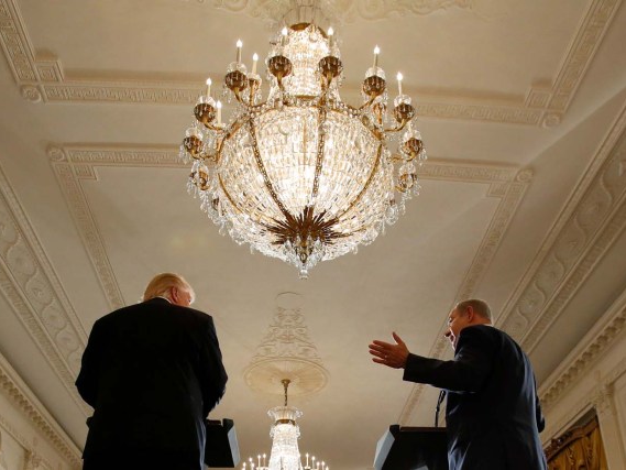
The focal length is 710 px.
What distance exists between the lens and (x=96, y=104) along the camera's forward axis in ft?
17.3

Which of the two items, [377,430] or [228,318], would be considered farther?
[377,430]

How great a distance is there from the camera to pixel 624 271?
22.8ft

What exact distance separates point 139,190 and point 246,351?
3462mm

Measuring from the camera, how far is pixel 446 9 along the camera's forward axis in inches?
178

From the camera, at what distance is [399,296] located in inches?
307

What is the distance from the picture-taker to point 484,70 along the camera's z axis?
4991 millimetres

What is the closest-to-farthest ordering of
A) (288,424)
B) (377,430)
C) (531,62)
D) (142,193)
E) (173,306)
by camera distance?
(173,306) < (531,62) < (142,193) < (288,424) < (377,430)

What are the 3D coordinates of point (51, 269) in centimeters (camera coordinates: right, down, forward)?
(-262, 34, 712)

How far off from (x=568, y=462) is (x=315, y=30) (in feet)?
21.9

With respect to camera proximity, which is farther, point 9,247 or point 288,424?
point 288,424

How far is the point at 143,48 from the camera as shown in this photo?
4817 mm

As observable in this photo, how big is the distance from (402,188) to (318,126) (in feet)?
2.62

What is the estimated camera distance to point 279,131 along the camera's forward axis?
4016 millimetres

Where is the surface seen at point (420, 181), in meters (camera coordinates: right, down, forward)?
(0.92, -0.46, 6.09)

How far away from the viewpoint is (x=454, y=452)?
254 cm

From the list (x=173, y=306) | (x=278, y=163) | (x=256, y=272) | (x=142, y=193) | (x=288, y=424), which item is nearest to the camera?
(x=173, y=306)

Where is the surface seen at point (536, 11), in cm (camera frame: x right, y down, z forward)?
(142, -142, 452)

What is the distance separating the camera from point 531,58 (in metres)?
4.87

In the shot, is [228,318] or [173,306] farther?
[228,318]

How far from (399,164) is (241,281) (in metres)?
2.40

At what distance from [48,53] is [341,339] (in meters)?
5.06

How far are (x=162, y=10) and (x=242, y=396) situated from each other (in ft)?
22.6
